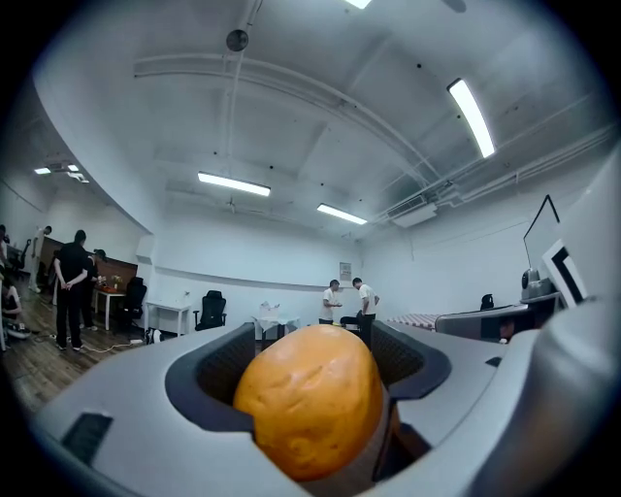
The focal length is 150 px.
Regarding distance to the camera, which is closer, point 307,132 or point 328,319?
point 307,132

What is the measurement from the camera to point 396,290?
3.807m

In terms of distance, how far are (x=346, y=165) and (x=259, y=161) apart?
1.762 m

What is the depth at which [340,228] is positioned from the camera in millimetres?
4857

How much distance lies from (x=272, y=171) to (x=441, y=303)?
4.823 m

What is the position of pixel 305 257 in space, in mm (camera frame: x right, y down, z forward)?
(-236, 261, 4362)

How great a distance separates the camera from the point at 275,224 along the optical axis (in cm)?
418.2

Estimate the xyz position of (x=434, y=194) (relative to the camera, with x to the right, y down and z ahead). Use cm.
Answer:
(277.4, -124.9, 269.5)

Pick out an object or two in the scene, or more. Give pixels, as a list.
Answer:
- roll (310, 398)

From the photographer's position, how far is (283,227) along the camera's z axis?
4284 mm

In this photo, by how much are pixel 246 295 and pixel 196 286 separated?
1.273 m

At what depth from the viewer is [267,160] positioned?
259.6 centimetres

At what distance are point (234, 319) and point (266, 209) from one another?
2.989 m

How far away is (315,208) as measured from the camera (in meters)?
4.082

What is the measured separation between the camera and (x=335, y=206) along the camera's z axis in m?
4.000

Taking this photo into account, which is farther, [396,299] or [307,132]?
[396,299]

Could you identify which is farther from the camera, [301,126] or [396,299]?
[396,299]

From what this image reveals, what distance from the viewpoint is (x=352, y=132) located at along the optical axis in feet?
6.372
